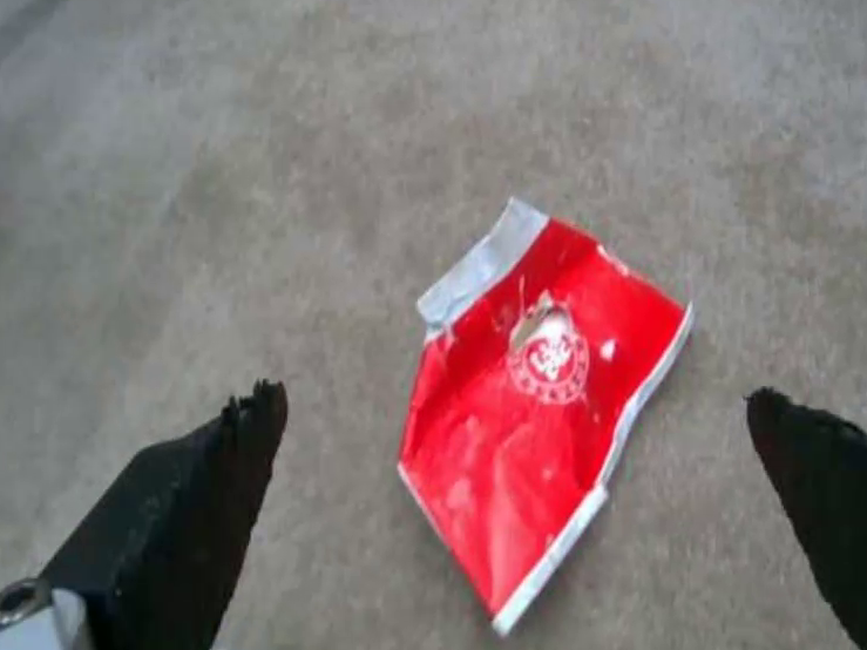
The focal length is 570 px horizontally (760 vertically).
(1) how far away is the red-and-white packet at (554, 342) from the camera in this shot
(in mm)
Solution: 265mm
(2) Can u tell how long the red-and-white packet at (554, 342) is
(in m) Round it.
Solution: 0.15m
